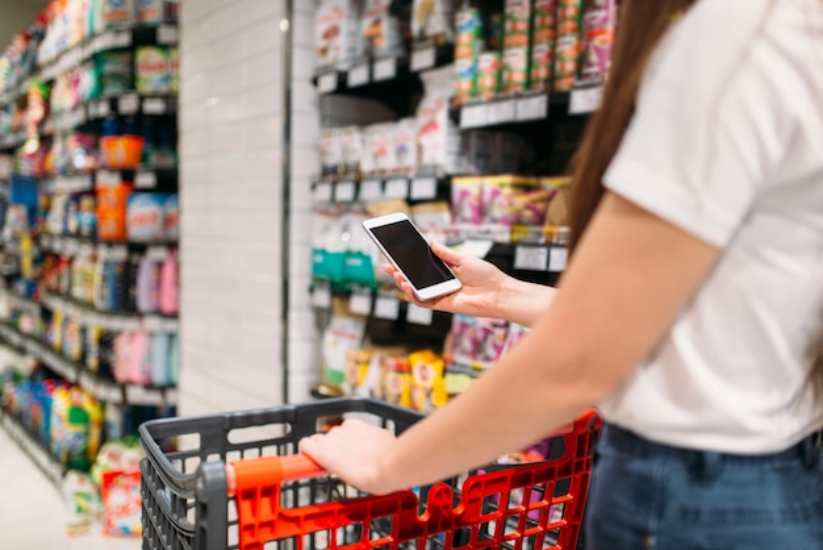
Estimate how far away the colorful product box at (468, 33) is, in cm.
208.6
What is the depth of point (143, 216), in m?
3.48
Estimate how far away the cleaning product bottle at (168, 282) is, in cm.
350.0
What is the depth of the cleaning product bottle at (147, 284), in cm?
349.7
